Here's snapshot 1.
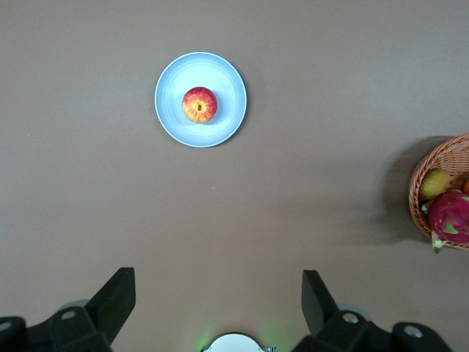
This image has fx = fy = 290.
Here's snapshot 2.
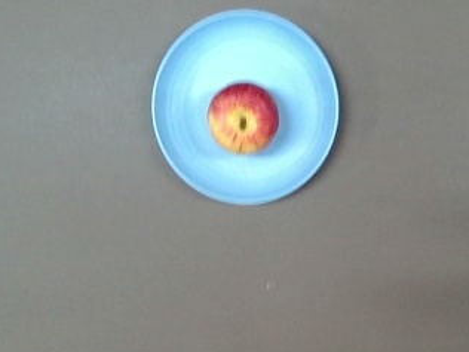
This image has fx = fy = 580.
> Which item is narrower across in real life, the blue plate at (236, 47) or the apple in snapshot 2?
the apple
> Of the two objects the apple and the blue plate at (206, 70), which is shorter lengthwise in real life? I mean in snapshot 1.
the apple
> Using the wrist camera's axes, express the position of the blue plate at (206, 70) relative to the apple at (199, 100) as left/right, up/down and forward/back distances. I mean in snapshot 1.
0.009 m right / 0.077 m up / 0.039 m forward
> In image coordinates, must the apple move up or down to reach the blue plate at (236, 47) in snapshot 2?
up
